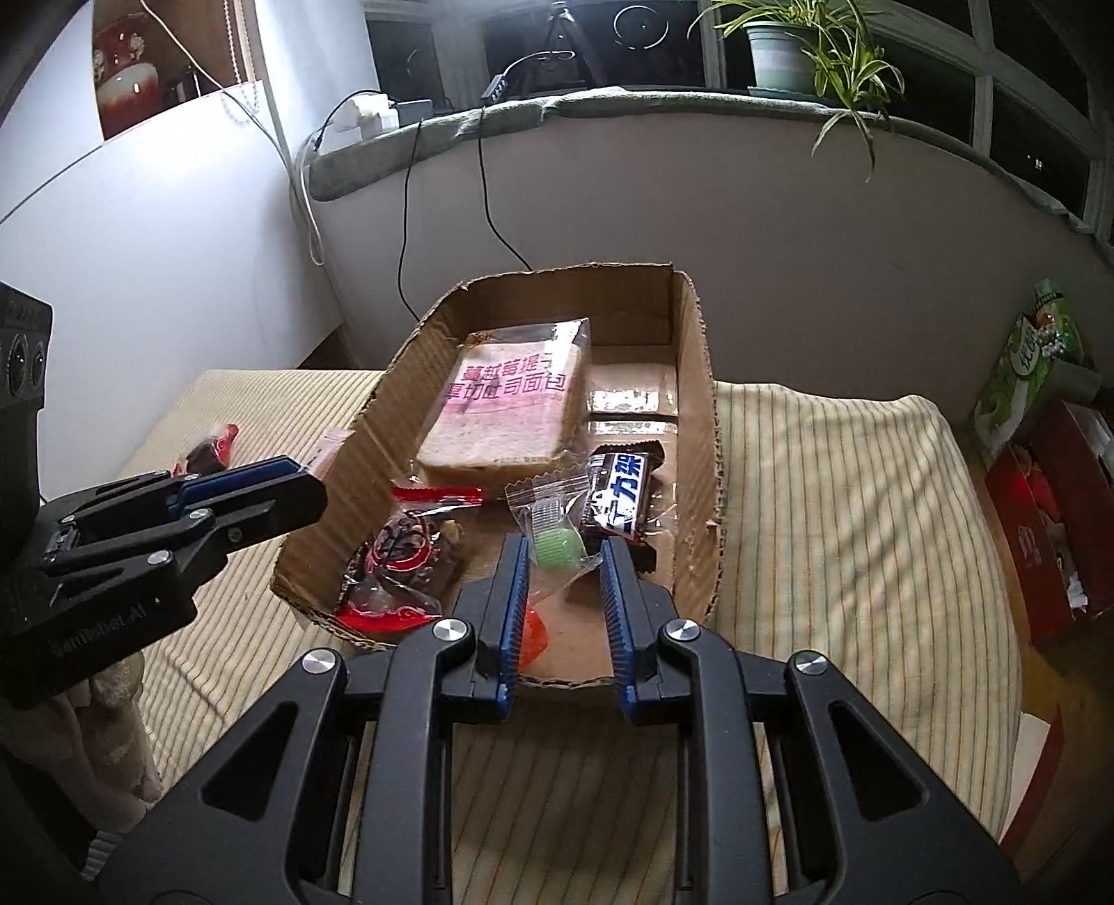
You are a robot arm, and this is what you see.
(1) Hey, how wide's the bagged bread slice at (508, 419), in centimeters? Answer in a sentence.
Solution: The breadth of the bagged bread slice at (508, 419) is about 8.8 cm.
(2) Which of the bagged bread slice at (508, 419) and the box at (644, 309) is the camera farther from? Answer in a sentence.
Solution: From the camera's viewpoint, the farther of the bagged bread slice at (508, 419) and the box at (644, 309) is the box.
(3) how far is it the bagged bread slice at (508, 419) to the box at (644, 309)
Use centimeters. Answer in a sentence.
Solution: The Euclidean distance from the bagged bread slice at (508, 419) to the box at (644, 309) measures 13.9 cm.
